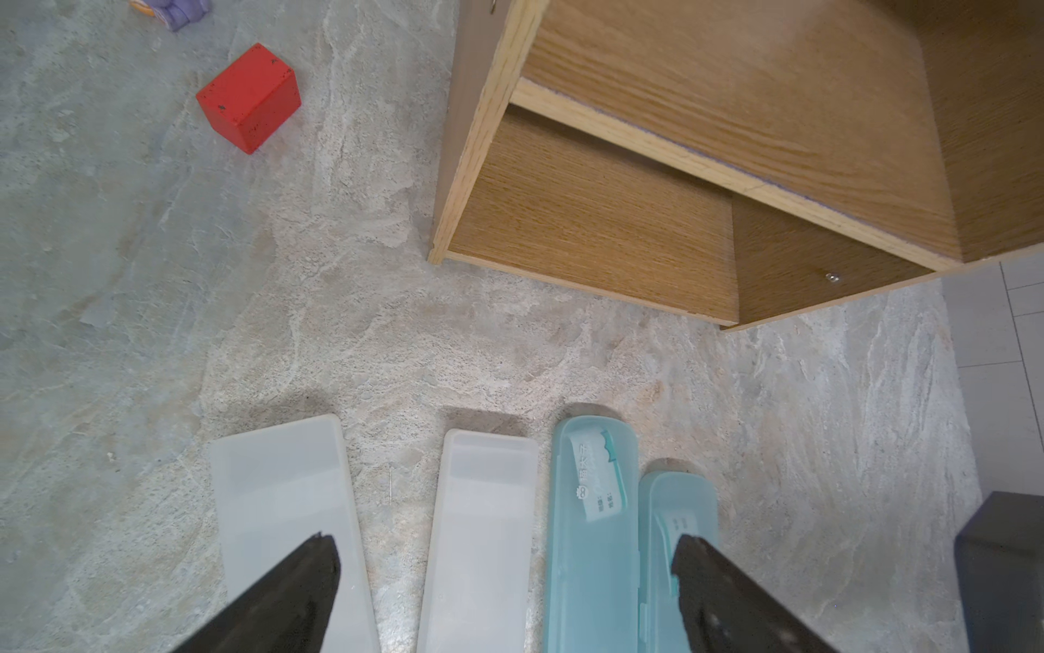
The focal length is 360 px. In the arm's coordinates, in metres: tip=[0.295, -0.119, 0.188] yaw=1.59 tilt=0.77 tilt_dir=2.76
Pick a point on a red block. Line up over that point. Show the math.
Red block: pixel (247, 96)
Spot straight below the gripper: (419, 474)
Gap right in the image ≈ -0.125 m
Gap up in the image ≈ 0.227 m
Image right, in the arm's axes = (cos(yaw), sin(yaw)) = (cos(1.59), sin(1.59)) = (-0.019, 1.000)
Image up, in the arm's axes = (-sin(yaw), cos(yaw)) = (-1.000, -0.019)
Move = gap right · image right + gap up · image up = -0.125 · (-0.019, 1.000) + 0.227 · (-1.000, -0.019) = (-0.225, -0.129) m
Target = tip + move = (0.295, -0.119) + (-0.225, -0.129) = (0.070, -0.248) m
Distance to move = √((-0.225)² + (-0.129)²) = 0.259 m
Lined up before moving (within 0.02 m)? 0.259 ≥ 0.02, so no
